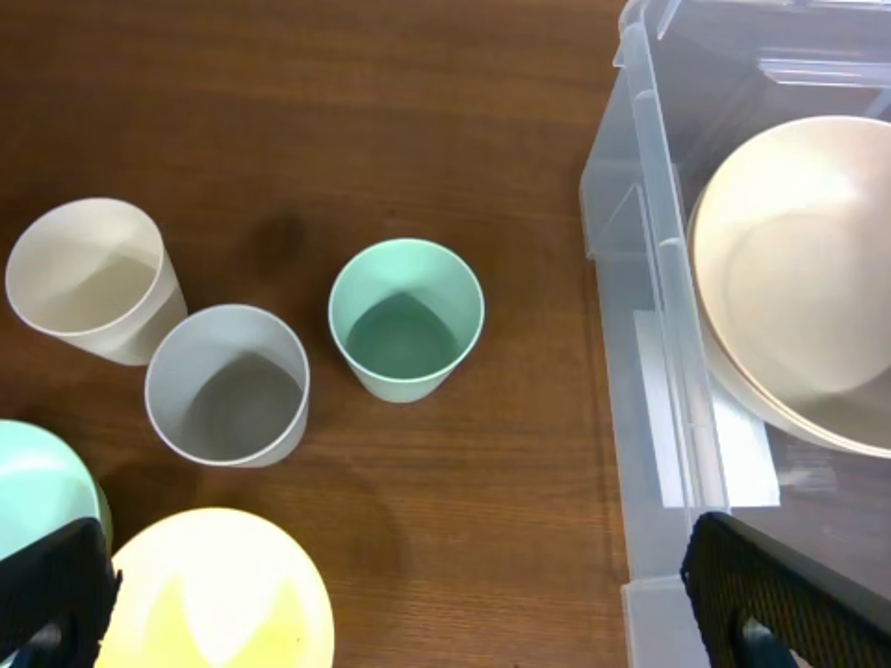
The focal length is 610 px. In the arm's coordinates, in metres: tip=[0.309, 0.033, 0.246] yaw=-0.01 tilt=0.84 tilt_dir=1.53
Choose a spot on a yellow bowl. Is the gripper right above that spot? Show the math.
Yellow bowl: pixel (221, 603)
Going straight down, the gripper lands at: (387, 571)
Error right in the picture ~ -0.089 m
Error up in the picture ~ -0.018 m
Picture right, in the arm's axes = (cos(yaw), sin(yaw)) = (cos(-0.01), sin(-0.01)) = (1.000, -0.010)
Picture up, in the arm's axes = (-sin(yaw), cos(yaw)) = (0.010, 1.000)
Move = error right * picture right + error up * picture up = -0.089 * (1.000, -0.010) + (-0.018) * (0.010, 1.000) = (-0.089, -0.017) m
New position = tip + move = (0.309, 0.033) + (-0.089, -0.017) = (0.220, 0.016) m
Distance to move = sqrt((-0.089)**2 + (-0.017)**2) = 0.091 m
Lined up (within 0.02 m)? 0.091 >= 0.02, so no
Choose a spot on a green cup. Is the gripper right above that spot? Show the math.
Green cup: pixel (407, 295)
Going straight down, the gripper lands at: (387, 571)
Error right in the picture ~ 0.008 m
Error up in the picture ~ 0.154 m
Picture right, in the arm's axes = (cos(yaw), sin(yaw)) = (cos(-0.01), sin(-0.01)) = (1.000, -0.010)
Picture up, in the arm's axes = (-sin(yaw), cos(yaw)) = (0.010, 1.000)
Move = error right * picture right + error up * picture up = 0.008 * (1.000, -0.010) + 0.154 * (0.010, 1.000) = (0.010, 0.154) m
New position = tip + move = (0.309, 0.033) + (0.010, 0.154) = (0.319, 0.187) m
Distance to move = sqrt(0.010**2 + 0.154**2) = 0.154 m
Lined up (within 0.02 m)? 0.154 >= 0.02, so no
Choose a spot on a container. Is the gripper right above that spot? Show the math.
Container: pixel (732, 67)
Going straight down, the gripper lands at: (387, 571)
Error right in the picture ~ 0.195 m
Error up in the picture ~ 0.275 m
Picture right, in the arm's axes = (cos(yaw), sin(yaw)) = (cos(-0.01), sin(-0.01)) = (1.000, -0.010)
Picture up, in the arm's axes = (-sin(yaw), cos(yaw)) = (0.010, 1.000)
Move = error right * picture right + error up * picture up = 0.195 * (1.000, -0.010) + 0.275 * (0.010, 1.000) = (0.198, 0.273) m
New position = tip + move = (0.309, 0.033) + (0.198, 0.273) = (0.507, 0.306) m
Distance to move = sqrt(0.198**2 + 0.273**2) = 0.337 m
Lined up (within 0.02 m)? 0.337 >= 0.02, so no
